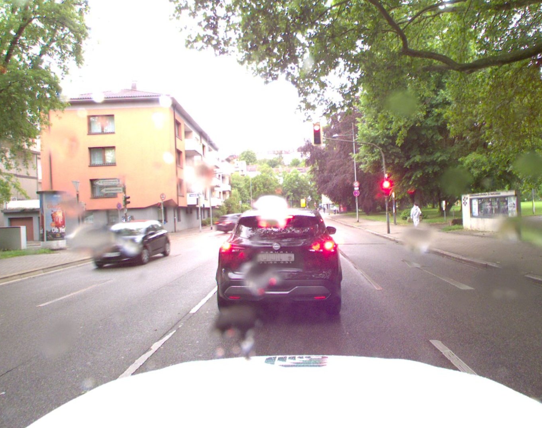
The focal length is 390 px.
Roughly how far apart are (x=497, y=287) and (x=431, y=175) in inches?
1059

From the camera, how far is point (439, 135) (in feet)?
98.4

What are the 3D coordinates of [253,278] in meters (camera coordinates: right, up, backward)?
(-0.23, -0.86, -5.29)

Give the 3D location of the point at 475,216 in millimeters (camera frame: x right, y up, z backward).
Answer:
(10275, -136, -18874)

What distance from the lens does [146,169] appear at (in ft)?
113

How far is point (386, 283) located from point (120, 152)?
31461mm

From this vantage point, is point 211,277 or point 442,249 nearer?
point 211,277

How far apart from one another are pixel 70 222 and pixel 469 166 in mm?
33006

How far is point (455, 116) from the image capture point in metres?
13.6

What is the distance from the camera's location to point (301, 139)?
219ft

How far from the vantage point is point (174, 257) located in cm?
1468

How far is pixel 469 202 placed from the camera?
19523 mm

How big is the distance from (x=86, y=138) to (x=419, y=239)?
97.3 feet

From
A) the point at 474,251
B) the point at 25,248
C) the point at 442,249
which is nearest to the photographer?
the point at 474,251

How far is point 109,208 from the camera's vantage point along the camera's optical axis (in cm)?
3458

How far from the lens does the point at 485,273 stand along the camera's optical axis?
8830 mm

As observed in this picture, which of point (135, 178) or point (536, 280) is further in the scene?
point (135, 178)

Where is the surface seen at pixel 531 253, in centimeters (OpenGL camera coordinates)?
(720, -107, -1035)

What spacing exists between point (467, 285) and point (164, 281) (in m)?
6.52

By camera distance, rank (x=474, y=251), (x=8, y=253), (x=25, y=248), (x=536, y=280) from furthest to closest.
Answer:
(x=25, y=248) > (x=8, y=253) > (x=474, y=251) > (x=536, y=280)

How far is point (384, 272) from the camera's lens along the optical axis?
30.7 ft

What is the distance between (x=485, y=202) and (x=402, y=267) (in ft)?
34.5

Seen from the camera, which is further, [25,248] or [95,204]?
[95,204]
